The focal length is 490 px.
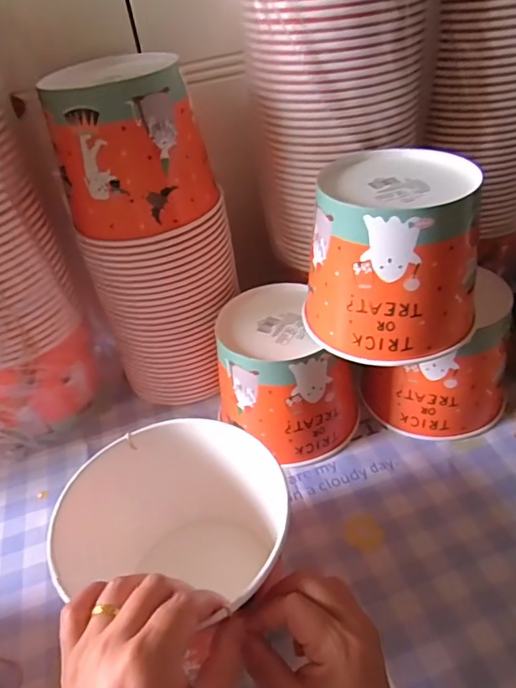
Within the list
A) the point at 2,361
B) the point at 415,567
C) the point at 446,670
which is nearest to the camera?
the point at 446,670

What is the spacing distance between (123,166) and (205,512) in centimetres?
30.9

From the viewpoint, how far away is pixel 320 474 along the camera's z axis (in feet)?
1.686

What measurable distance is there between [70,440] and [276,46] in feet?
1.550

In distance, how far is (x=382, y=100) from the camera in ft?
1.491

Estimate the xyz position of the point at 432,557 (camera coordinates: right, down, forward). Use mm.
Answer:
(154, 188, 435)

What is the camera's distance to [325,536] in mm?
461

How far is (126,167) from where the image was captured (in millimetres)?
442

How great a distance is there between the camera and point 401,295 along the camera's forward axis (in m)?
0.392

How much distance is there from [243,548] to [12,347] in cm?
29.4

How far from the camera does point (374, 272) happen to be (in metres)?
0.387

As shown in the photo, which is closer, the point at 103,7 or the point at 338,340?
the point at 338,340

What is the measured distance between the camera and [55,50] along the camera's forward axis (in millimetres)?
588

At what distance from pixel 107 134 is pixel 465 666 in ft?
1.684

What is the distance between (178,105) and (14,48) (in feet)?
0.910

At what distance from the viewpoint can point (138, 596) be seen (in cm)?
27.0

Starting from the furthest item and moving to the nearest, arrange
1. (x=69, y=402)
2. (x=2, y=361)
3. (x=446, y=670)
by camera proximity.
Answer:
(x=69, y=402)
(x=2, y=361)
(x=446, y=670)

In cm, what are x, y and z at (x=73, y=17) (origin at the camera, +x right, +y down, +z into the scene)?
(-22.6, -40.0, 60.2)

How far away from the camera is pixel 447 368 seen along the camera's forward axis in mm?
481

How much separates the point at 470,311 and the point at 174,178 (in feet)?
0.985

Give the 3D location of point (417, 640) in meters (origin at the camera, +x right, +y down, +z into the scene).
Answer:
(0.125, 0.232, 0.385)
